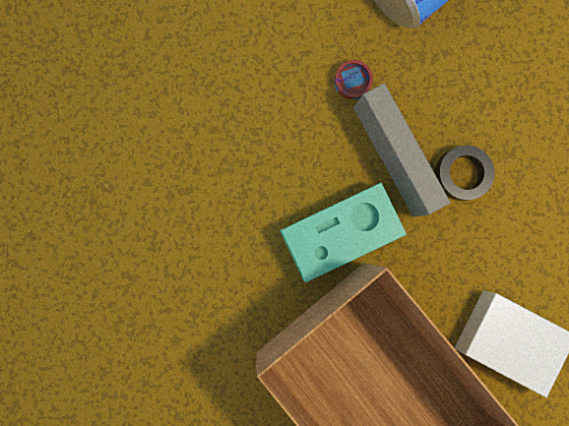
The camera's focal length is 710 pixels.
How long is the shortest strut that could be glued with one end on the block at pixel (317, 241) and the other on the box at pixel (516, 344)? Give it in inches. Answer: 4
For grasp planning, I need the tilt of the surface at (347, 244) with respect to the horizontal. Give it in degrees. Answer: 0
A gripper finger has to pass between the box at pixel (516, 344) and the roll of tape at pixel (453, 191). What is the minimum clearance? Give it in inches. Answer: 3
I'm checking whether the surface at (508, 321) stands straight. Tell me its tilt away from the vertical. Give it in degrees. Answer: 90
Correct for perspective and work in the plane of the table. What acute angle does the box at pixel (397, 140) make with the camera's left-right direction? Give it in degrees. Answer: 62
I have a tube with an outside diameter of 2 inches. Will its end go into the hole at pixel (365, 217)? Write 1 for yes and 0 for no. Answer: 0
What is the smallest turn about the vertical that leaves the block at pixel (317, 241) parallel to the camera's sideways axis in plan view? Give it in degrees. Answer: 25
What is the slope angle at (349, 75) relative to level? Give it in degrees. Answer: 0
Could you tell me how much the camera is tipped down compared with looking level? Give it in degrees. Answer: 87
